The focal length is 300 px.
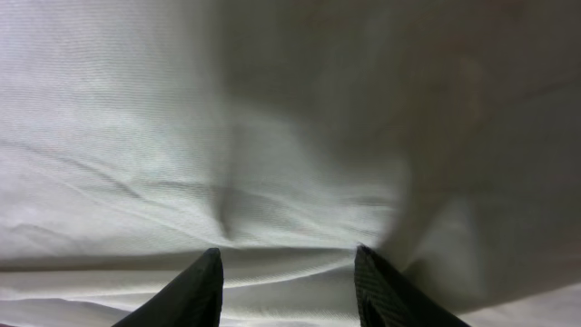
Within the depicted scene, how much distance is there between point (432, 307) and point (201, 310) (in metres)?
0.05

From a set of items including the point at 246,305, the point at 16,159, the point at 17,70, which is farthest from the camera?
the point at 246,305

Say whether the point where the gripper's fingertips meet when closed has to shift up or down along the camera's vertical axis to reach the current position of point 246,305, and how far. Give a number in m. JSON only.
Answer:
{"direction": "down", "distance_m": 0.029}

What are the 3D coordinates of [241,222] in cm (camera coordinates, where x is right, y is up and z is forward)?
(-1.7, -2.1, 10.5)

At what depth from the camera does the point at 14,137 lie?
99mm

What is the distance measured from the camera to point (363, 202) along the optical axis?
0.310ft

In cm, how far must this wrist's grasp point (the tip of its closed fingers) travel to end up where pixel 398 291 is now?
3.9

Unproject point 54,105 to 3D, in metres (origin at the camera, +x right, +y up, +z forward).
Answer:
(-0.069, 0.017, 0.086)

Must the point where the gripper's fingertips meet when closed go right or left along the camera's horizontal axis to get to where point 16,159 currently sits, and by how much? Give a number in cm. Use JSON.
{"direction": "left", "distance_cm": 9.8}

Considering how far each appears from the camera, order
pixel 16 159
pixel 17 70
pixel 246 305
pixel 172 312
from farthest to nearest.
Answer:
1. pixel 246 305
2. pixel 16 159
3. pixel 17 70
4. pixel 172 312

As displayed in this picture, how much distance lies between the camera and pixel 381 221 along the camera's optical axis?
0.10 m

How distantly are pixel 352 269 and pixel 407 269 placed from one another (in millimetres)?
19

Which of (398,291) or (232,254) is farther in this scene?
(232,254)

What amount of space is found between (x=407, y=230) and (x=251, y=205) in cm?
5.3

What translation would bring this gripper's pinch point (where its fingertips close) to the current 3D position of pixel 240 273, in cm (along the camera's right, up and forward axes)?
(-1.9, -1.0, 2.4)

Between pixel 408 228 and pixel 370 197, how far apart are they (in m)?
0.02

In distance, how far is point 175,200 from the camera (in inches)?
4.14

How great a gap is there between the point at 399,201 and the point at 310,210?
1.12 inches

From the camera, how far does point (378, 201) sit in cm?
9.4

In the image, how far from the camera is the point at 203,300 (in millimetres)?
73

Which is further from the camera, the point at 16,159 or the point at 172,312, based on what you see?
the point at 16,159

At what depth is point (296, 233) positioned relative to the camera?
10.5 centimetres

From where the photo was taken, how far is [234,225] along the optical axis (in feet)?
0.35

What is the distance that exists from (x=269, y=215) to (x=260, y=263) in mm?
25

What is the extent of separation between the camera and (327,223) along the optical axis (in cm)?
10.1

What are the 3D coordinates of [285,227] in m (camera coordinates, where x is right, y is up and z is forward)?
(-0.001, -0.023, 0.104)
